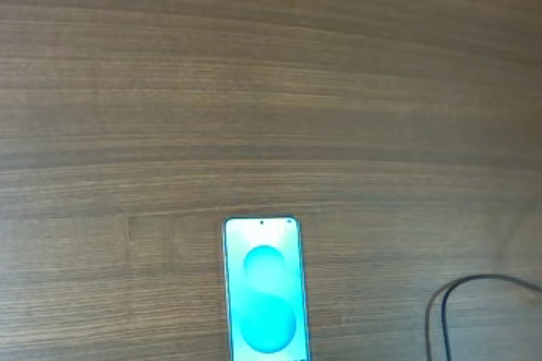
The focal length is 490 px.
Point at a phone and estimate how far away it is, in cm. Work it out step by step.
Pixel: (262, 240)
Opposite edges: (228, 302), (304, 297)
Apparent span = √((304 − 228)² + (302 − 297)²) = 76 px
True span ≈ 6.9 cm
Distance = focal length × true span ÷ apparent span = 490 × 6.9 ÷ 76 = 44.5 cm
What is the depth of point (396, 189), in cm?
49.2
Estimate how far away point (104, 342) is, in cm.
39.4
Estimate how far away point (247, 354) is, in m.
0.421
